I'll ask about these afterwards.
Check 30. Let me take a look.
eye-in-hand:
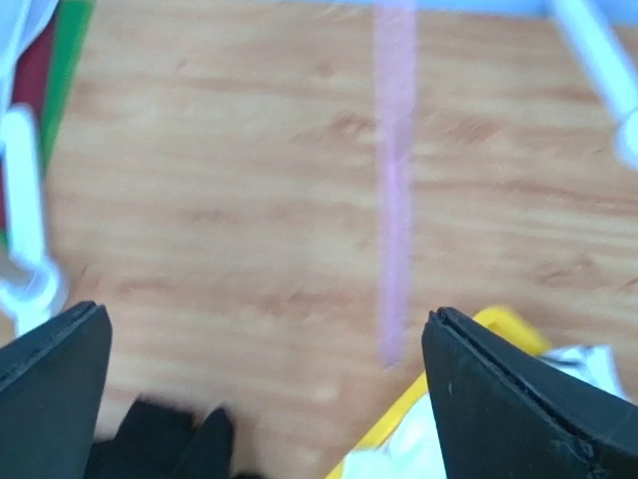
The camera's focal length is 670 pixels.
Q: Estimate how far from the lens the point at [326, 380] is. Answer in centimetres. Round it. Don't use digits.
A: fifty-seven centimetres
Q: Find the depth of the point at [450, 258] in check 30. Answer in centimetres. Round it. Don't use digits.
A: sixty-one centimetres
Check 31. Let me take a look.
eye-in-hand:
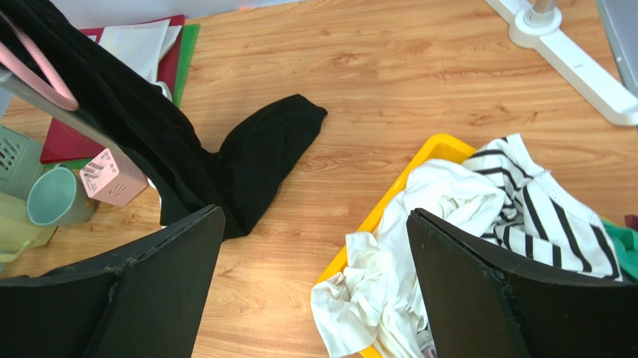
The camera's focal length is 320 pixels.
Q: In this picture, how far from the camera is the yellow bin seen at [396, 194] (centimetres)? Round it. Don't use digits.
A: thirty-five centimetres
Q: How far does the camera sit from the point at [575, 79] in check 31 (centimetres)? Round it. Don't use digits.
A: forty-one centimetres
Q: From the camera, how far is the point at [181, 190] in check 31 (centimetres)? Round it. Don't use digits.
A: thirty-seven centimetres
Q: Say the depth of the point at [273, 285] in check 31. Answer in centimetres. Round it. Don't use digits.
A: forty-one centimetres
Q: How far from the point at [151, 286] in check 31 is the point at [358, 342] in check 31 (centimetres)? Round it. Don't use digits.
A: twenty-seven centimetres
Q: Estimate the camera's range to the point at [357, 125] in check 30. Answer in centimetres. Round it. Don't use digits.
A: sixty-six centimetres
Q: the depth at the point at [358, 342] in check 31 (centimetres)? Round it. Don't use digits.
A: thirty-one centimetres
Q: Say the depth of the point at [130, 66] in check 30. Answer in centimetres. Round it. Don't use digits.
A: sixty-nine centimetres
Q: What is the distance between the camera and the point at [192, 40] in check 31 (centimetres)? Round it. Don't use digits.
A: sixty-three centimetres
